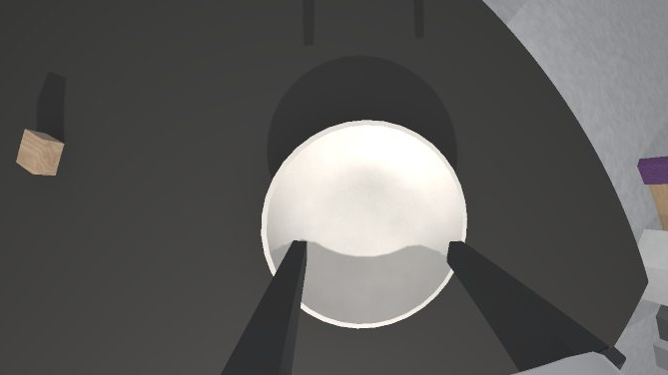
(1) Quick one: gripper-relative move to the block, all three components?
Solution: Left: 9.0 inches, then up: 1.8 inches, then forward: 1.1 inches
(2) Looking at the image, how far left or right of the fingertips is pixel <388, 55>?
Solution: Right: 0.8 inches
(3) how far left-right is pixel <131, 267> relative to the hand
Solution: Left: 6.3 inches
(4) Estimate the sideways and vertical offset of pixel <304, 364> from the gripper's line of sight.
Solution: Left: 1.6 inches, then down: 4.2 inches
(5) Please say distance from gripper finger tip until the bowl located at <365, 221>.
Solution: 2.4 inches
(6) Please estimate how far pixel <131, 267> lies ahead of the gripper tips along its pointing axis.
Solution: 1.6 inches
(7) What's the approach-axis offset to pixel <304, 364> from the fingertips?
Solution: 1.5 inches
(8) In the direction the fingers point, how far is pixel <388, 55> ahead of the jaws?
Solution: 3.5 inches
